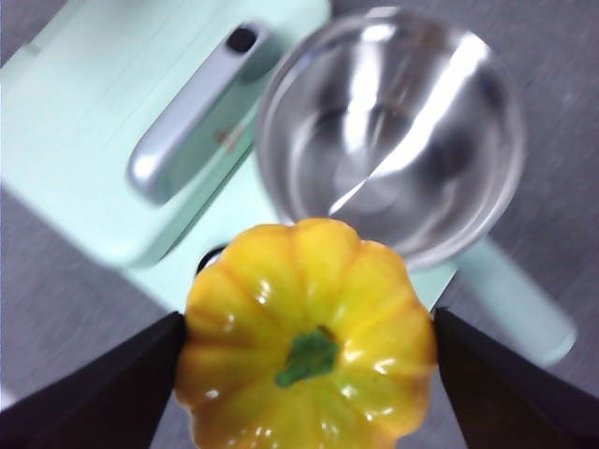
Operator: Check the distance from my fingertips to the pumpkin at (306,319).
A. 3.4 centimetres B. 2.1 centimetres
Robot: B
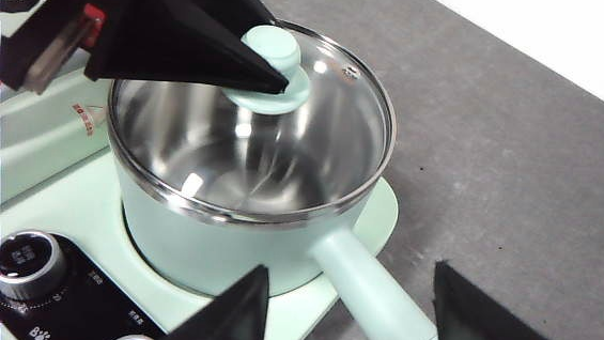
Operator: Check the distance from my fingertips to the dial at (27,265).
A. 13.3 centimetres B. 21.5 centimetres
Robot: B
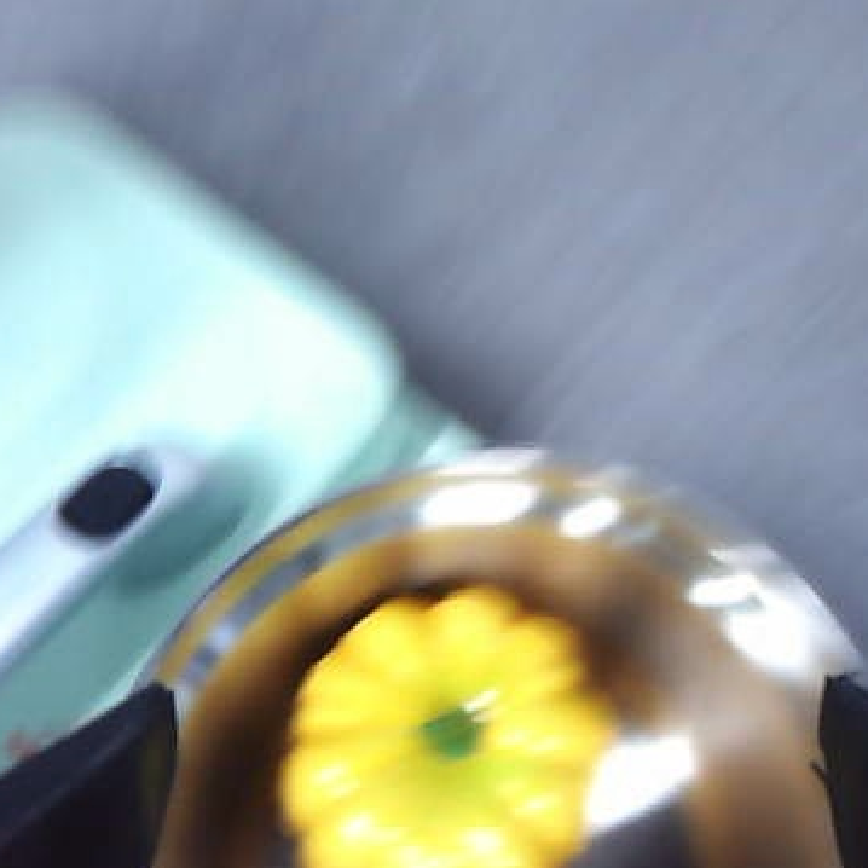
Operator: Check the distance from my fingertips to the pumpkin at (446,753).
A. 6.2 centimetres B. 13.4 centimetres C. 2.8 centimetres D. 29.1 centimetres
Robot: B
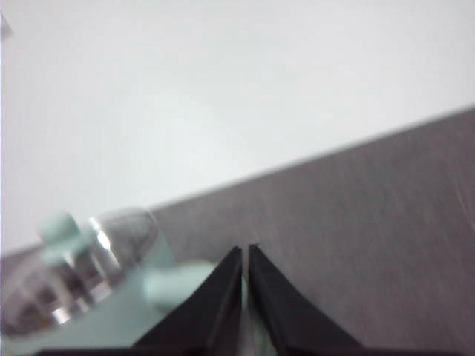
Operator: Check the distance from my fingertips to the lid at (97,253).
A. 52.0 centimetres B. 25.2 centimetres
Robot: B
